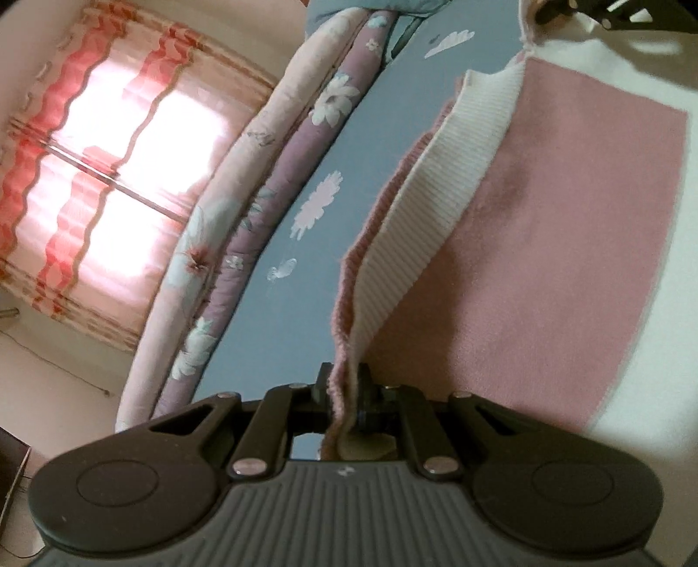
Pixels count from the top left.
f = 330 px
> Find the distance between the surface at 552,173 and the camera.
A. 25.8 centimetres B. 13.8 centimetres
B
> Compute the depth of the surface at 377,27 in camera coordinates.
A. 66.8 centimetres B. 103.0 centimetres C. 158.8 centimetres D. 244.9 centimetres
A
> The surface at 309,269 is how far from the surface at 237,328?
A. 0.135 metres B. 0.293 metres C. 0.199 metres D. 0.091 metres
B
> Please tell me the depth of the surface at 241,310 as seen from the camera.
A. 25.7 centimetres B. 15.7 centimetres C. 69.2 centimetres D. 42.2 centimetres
C
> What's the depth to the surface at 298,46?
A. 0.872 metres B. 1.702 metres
B
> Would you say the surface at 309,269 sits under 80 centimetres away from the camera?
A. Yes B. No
A
